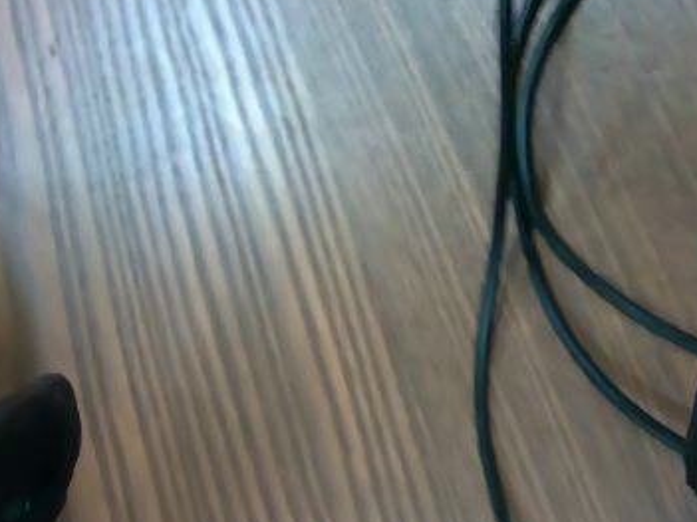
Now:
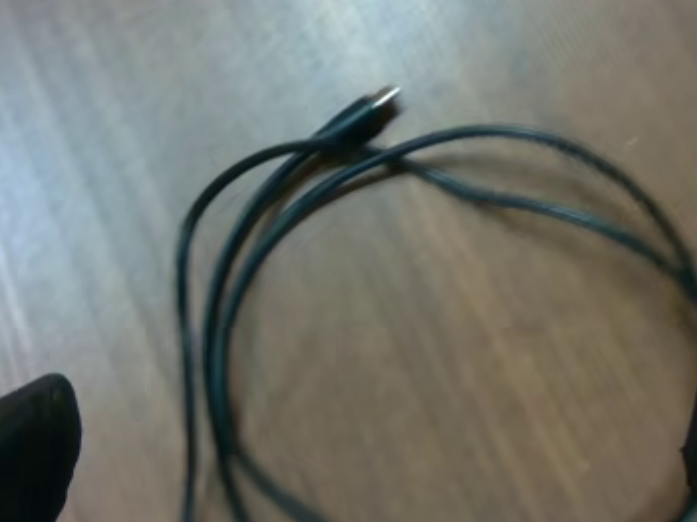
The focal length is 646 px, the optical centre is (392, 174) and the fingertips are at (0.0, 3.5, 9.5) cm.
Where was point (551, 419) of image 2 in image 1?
out of view
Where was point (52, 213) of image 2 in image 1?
out of view
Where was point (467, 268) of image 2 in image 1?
out of view
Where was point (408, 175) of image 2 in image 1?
out of view
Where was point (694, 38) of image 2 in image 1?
out of view
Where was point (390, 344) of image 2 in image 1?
out of view
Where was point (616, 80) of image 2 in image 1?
out of view
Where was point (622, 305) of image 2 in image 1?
out of view
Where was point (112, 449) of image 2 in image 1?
[401, 218]
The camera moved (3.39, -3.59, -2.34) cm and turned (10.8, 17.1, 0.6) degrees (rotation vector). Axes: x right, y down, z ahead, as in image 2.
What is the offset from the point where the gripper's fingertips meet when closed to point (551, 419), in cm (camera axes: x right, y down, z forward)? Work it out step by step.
Same point in image 1: out of view, so can't triangulate
Depth: about 17.8 cm
Right of the camera = (x - centre x) * depth / focal length = (551 - 392) * 17.8 / 646 = 4.4 cm
Down from the camera = (y - centre y) * depth / focal length = (419 - 174) * 17.8 / 646 = 6.8 cm
Offset = (right, down, depth) - fingertips = (4.4, 6.8, 17.8) - (0.0, 3.5, 9.5) = (4.4, 3.3, 8.3) cm
Is that point where the fingertips would close? no
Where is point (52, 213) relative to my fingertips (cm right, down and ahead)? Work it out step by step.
Same point in image 1: out of view, so can't triangulate
Depth: about 20.3 cm
Right of the camera = (x - centre x) * depth / focal length = (52 - 392) * 20.3 / 646 = -10.7 cm
Down from the camera = (y - centre y) * depth / focal length = (213 - 174) * 20.3 / 646 = 1.2 cm
Offset = (right, down, depth) - fingertips = (-10.7, 1.2, 20.3) - (0.0, 3.5, 9.5) = (-10.7, -2.3, 10.8) cm
Is that point where the fingertips would close? no
